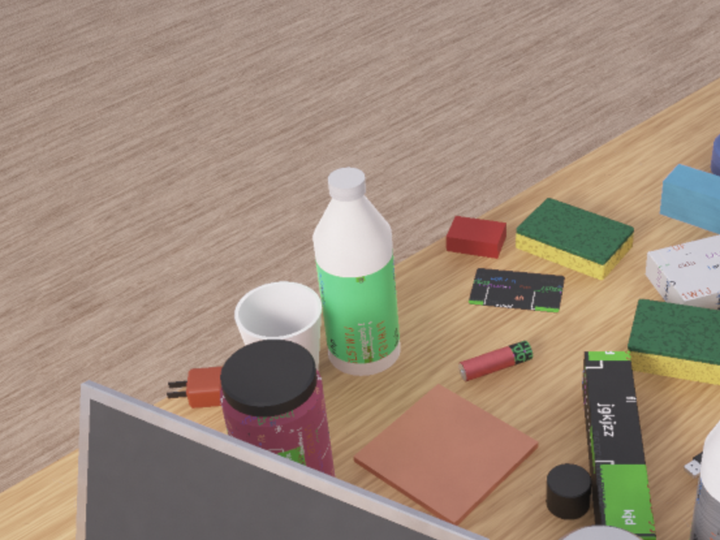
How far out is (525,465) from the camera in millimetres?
957

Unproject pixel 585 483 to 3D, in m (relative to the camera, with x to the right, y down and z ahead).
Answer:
(0.173, 0.164, 0.901)

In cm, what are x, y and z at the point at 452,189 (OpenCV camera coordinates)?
(22.6, -19.7, 288.0)

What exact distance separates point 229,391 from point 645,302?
0.407 m

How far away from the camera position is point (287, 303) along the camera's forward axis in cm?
104.4

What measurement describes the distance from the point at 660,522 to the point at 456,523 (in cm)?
15.7

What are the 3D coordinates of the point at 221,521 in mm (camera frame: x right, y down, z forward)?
(-90, 164, 772)

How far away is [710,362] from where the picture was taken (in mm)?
993

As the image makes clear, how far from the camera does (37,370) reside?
249.3 centimetres

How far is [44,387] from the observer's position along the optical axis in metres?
2.452

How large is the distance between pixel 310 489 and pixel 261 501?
0.135 feet

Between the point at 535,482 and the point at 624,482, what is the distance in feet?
0.280

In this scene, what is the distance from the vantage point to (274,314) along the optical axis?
104.9 cm

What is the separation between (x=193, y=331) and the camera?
2.550 metres

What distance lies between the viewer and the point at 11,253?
2.818 metres

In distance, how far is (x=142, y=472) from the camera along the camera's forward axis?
0.798m
